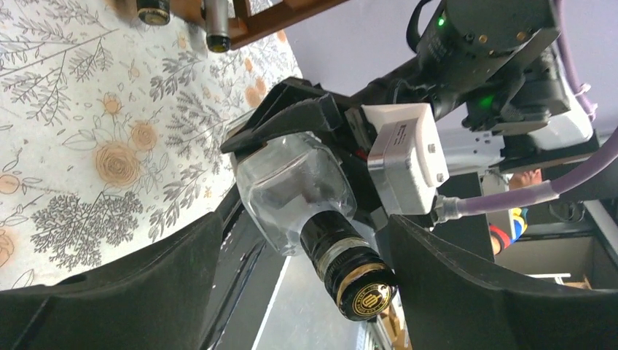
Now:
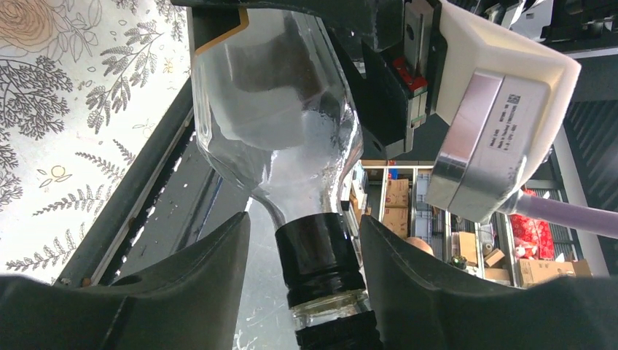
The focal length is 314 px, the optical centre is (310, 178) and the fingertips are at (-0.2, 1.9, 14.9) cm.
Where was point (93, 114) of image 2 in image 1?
[153, 228]
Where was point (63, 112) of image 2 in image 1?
[134, 227]
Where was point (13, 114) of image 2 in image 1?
[105, 229]
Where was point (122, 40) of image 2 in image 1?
[178, 177]
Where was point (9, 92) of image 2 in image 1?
[106, 215]
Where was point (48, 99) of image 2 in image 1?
[127, 219]
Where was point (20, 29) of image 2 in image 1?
[120, 176]
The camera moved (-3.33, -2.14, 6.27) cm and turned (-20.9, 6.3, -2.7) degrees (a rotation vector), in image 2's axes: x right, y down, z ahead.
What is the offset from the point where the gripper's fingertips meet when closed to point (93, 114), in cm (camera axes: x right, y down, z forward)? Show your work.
Match in image 1: (153, 228)
Lens distortion: small
Corrected for the turn = (153, 228) rotated by (20.9, -6.3, 2.7) degrees = (105, 102)
Parallax in x = 105 - 93 = 12 px
Pixels from centre = 105 - 310 = -205 px
Depth = (focal length * move right - pixels from centre * move ahead) / parallax = (314 * (-3.33) - (-205) * 6.27) / 12 = (-1045.62 - (-1285.35)) / 12 = 239.73 / 12 = 20.0 cm
Right of the camera ~ -14.0 cm
Down from the camera ~ -4.1 cm
Offset = (right, down, depth) - fingertips = (-14.0, -4.1, 20.0) - (-0.2, 1.9, 14.9) = (-13.8, -6.0, 5.1) cm
Would closing now pinch that exact spot? no
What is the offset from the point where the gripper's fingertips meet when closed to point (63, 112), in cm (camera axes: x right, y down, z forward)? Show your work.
Match in image 1: (134, 227)
Lens distortion: small
Corrected for the turn = (134, 227) rotated by (20.9, -6.3, 2.7) degrees = (82, 100)
Parallax in x = 82 - 63 = 19 px
Pixels from centre = 82 - 310 = -228 px
Depth = (focal length * move right - pixels from centre * move ahead) / parallax = (314 * (-3.33) - (-228) * 6.27) / 19 = (-1045.62 - (-1429.56)) / 19 = 383.94 / 19 = 20.2 cm
Right of the camera ~ -16.2 cm
Down from the camera ~ -4.2 cm
Offset = (right, down, depth) - fingertips = (-16.2, -4.2, 20.2) - (-0.2, 1.9, 14.9) = (-16.0, -6.1, 5.3) cm
Would closing now pinch that exact spot? no
